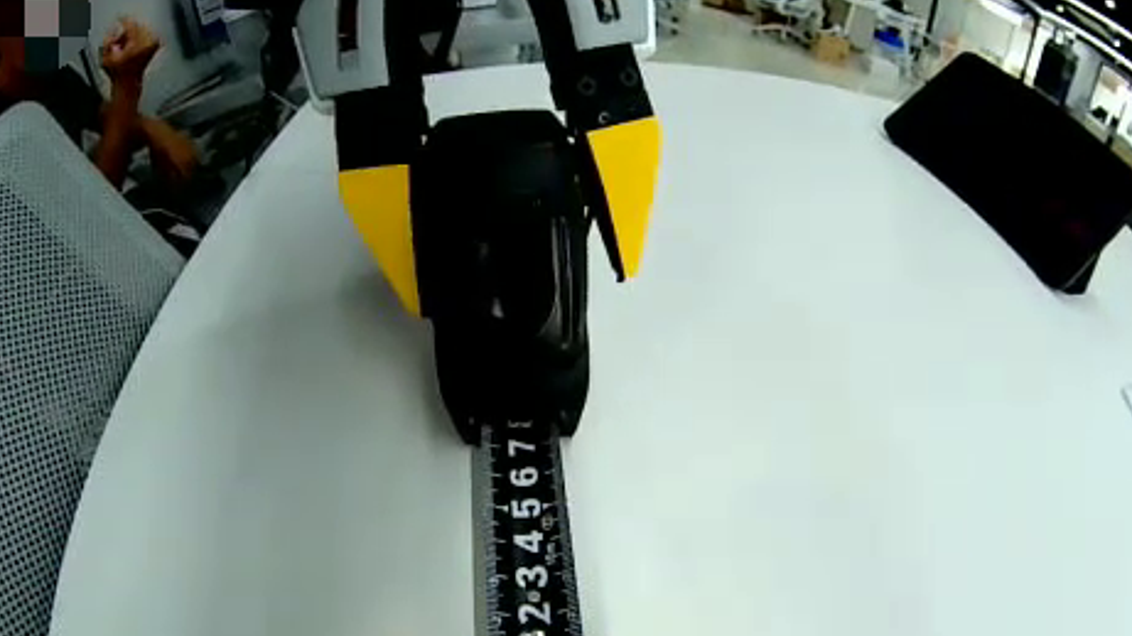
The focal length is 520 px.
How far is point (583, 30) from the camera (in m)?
0.111
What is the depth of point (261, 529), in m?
0.154
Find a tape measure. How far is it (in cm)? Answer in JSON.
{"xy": [531, 620], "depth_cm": 12.1}
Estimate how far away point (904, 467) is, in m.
0.157
